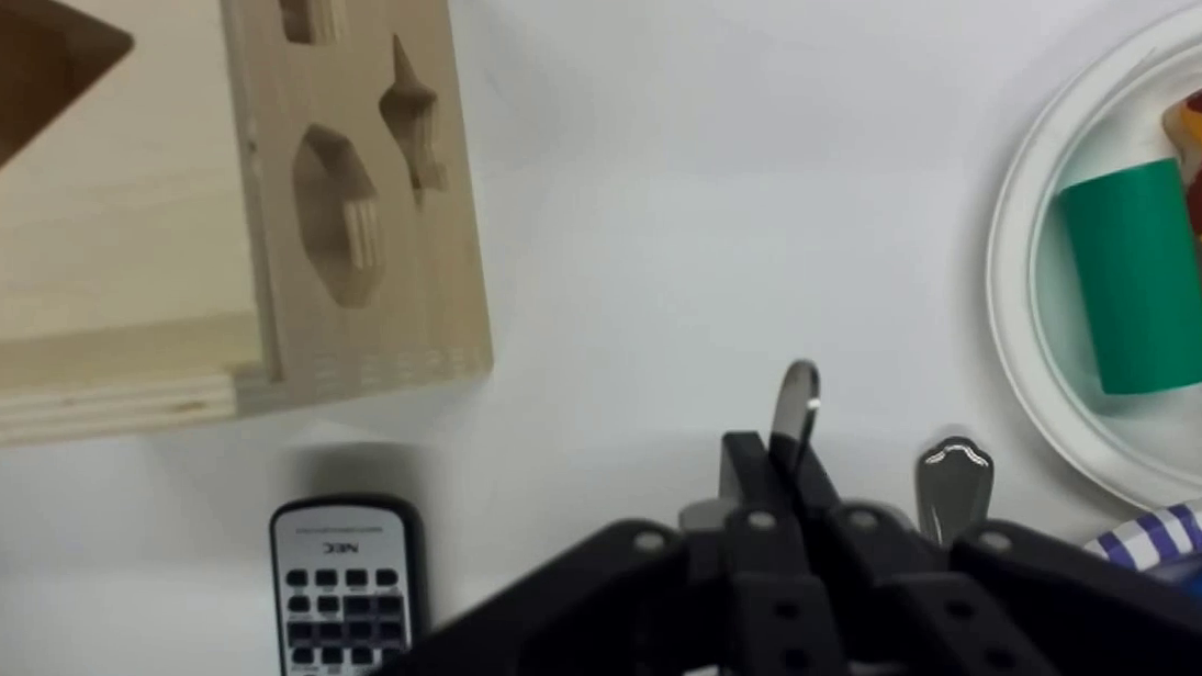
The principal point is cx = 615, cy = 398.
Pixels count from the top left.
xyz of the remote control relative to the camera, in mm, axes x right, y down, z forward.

(-85, 53, 257)

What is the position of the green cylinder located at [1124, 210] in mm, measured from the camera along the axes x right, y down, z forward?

(137, -50, 217)

